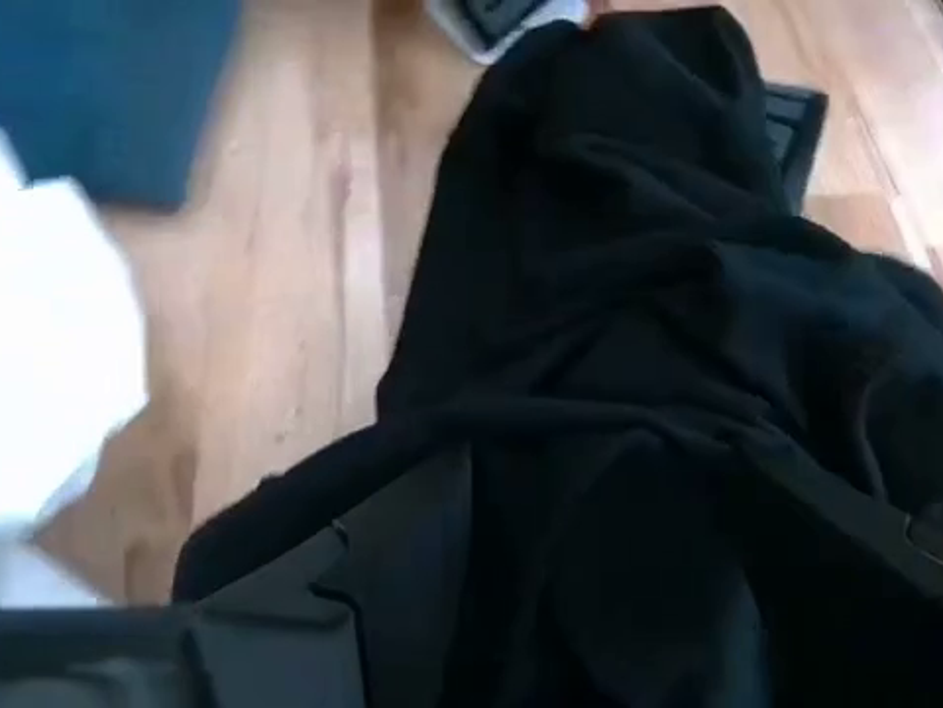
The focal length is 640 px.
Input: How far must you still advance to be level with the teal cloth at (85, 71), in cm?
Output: 9.1 cm
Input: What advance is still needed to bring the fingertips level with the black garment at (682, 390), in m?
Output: 0.007 m
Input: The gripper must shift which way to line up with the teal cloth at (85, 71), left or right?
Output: Left
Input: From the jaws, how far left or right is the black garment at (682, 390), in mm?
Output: 13 mm right
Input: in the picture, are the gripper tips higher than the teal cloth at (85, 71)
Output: No
